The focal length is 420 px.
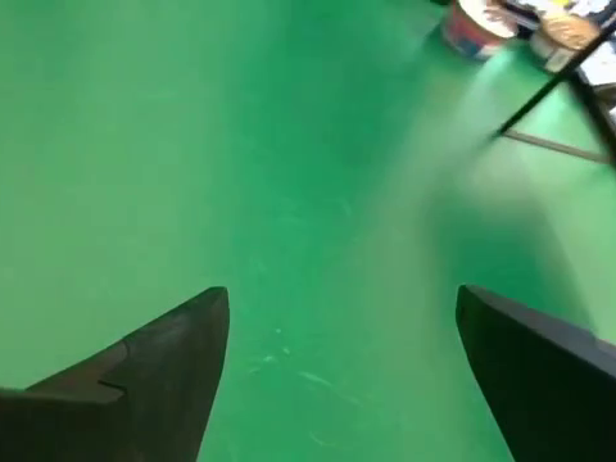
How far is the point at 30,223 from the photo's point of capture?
219mm

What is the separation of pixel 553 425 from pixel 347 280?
8.24 inches

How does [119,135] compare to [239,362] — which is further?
[119,135]

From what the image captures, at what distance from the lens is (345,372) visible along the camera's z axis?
0.25 meters

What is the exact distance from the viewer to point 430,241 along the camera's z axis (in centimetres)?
32.9

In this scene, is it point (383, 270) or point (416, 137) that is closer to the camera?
point (383, 270)

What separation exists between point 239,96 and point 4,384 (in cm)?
24.0

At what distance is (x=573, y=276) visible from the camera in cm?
37.8

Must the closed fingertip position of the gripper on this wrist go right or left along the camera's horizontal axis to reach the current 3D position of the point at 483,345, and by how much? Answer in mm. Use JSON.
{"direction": "right", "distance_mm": 29}

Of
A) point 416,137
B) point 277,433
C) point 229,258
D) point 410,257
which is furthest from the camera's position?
point 416,137

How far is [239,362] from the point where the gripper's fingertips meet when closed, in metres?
0.14

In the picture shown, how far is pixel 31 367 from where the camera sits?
188mm

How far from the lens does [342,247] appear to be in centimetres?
29.2

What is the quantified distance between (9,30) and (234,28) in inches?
6.63

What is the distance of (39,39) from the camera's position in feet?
0.92

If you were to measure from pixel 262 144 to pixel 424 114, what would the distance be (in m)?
0.19

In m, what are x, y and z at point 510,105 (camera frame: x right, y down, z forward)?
(0.241, -0.149, 0.494)

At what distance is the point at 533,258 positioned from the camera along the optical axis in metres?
0.37

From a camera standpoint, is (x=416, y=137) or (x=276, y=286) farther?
(x=416, y=137)

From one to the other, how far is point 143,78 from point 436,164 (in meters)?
0.26

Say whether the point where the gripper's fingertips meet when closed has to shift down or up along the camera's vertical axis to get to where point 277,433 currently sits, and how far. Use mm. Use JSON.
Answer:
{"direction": "down", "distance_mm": 86}

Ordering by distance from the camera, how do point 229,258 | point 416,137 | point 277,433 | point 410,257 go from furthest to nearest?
point 416,137, point 410,257, point 229,258, point 277,433

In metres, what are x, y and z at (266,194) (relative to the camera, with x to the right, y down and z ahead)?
(-0.029, -0.025, 0.290)

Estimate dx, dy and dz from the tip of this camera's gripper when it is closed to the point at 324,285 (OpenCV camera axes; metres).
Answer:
(0.000, 0.017, 0.161)

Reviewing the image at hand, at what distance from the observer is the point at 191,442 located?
8.2cm

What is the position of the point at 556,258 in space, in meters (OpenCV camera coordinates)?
(0.229, 0.026, 0.382)

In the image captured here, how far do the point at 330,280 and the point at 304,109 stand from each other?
0.15 meters
